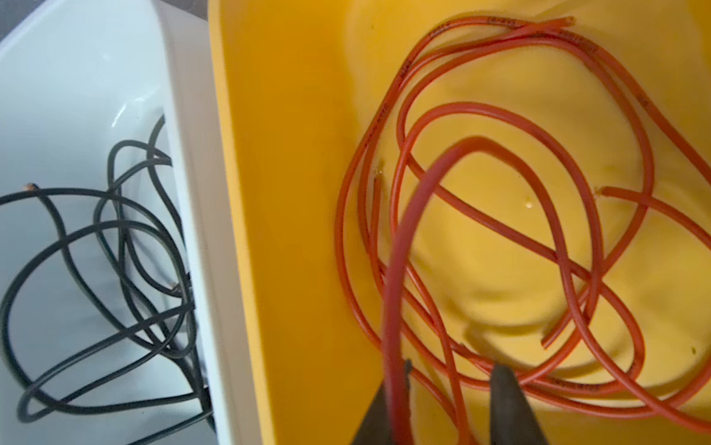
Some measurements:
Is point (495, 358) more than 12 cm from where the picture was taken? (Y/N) Y
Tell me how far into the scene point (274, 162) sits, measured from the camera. Roughly 15.4 cm.
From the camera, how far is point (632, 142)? Point (632, 142) sits about 12.5 cm away.
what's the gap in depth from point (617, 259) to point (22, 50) The gap is 10.1 cm.
